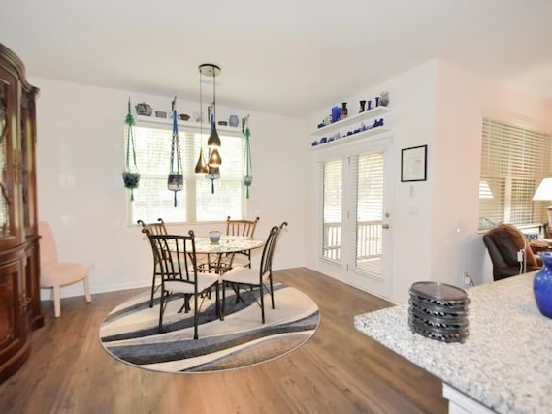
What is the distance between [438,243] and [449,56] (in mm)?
1957

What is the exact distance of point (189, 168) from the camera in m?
4.33

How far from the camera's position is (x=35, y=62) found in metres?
3.03

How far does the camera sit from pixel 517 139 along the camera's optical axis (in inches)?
159

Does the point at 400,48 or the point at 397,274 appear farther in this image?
the point at 397,274

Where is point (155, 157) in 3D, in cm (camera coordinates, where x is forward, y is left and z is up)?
(412, 173, 71)

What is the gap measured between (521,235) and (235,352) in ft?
10.9

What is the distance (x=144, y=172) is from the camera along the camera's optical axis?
13.3ft

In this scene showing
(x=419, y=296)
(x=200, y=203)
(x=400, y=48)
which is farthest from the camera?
(x=200, y=203)

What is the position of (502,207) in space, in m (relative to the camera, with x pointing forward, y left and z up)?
(3.99, -3.04, 0.00)

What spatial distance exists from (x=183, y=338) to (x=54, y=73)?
330 cm

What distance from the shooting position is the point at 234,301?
3.48 m

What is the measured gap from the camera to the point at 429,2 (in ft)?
7.09

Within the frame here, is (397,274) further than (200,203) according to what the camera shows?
No

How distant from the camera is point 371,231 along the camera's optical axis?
4.02 metres

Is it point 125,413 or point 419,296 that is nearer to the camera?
point 419,296

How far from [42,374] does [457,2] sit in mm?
4057

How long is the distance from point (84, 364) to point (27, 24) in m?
2.80

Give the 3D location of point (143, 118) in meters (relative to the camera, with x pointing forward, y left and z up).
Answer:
(3.92, 1.81, 1.20)

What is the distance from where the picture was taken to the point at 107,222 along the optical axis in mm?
3842

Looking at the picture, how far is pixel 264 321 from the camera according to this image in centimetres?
288

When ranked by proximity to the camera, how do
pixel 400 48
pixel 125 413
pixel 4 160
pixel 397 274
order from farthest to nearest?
pixel 397 274 → pixel 400 48 → pixel 4 160 → pixel 125 413

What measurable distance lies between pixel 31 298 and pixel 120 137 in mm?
2180
